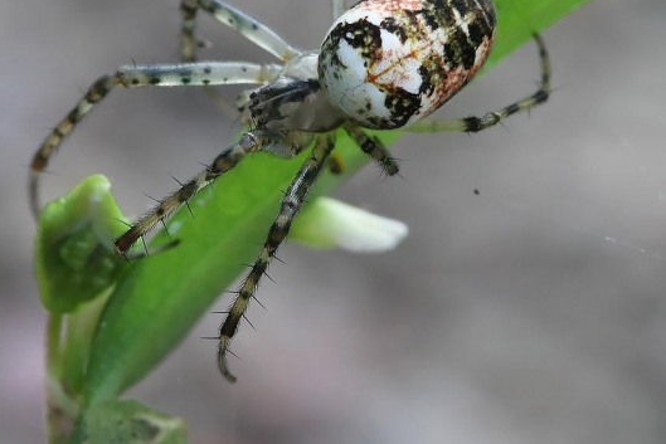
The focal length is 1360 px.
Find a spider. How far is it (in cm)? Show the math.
Pixel: (324, 88)
Opposite edges: (33, 213), (494, 13)
Size in pixels = sqrt((494 - 33)^2 + (213 - 13)^2) = 503 px
True size: about 1.5 cm
Distance = focal length * true size / size in pixels = 1360 * 1.5 / 503 = 4.1 cm
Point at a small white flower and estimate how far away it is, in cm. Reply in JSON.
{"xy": [345, 228], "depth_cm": 3.8}
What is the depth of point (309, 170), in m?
0.039
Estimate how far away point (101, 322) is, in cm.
3.6
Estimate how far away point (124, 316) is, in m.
0.035
